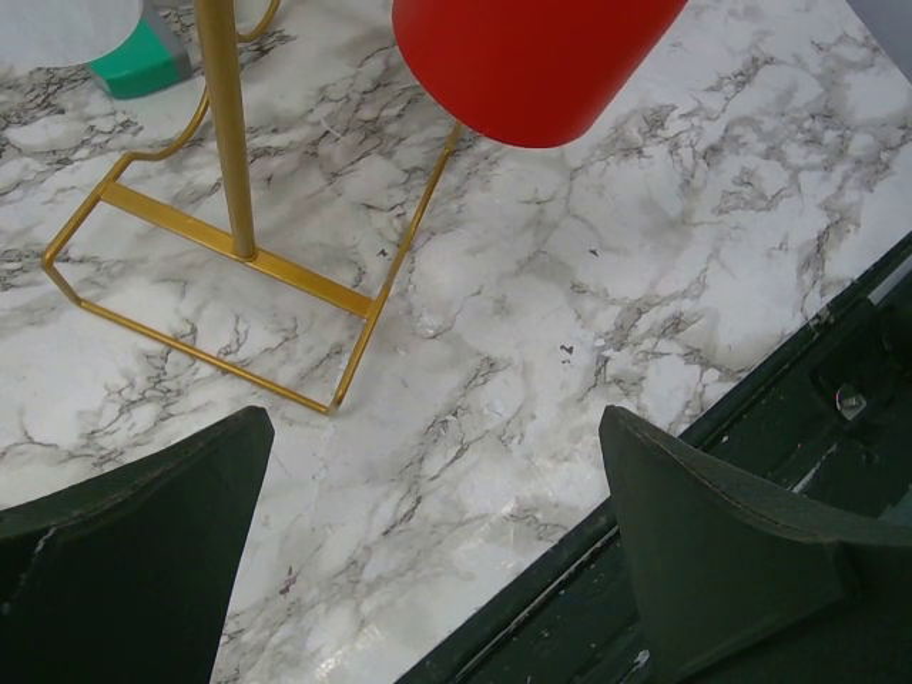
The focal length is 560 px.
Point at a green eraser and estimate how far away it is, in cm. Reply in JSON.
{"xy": [150, 63], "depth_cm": 32.9}
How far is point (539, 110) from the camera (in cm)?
17.5
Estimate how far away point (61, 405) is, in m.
0.287
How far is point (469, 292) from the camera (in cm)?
36.9
